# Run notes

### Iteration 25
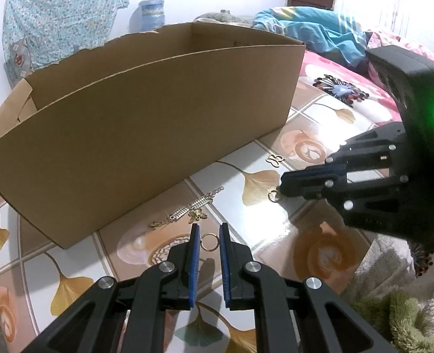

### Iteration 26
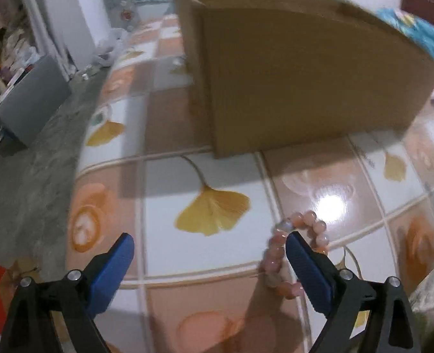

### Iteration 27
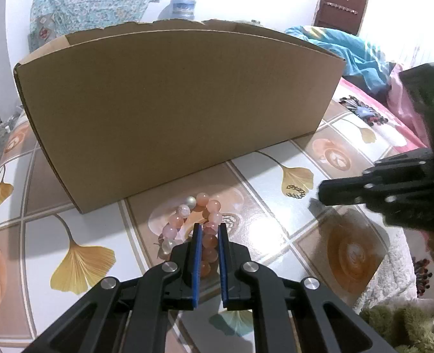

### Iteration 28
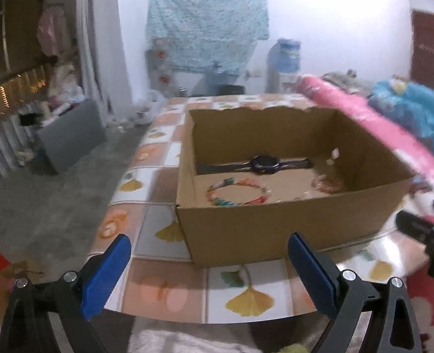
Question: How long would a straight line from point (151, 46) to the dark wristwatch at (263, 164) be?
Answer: 210.6 cm.

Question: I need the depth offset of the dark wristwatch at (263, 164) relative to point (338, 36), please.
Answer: -114.5 cm.

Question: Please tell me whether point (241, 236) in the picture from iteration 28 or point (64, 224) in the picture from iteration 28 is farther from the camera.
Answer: Point (64, 224) in the picture from iteration 28.

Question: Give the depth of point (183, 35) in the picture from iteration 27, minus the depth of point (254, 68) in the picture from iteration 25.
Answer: -6.5 cm.

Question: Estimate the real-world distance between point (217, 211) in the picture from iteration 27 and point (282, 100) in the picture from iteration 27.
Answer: 10.8 cm.

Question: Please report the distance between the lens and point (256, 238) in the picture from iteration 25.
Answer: 14.6 cm.

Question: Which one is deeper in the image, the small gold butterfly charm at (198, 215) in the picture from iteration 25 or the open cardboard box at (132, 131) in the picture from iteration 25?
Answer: The small gold butterfly charm.

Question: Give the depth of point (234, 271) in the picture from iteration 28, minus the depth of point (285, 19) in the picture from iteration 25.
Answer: -40.8 cm.

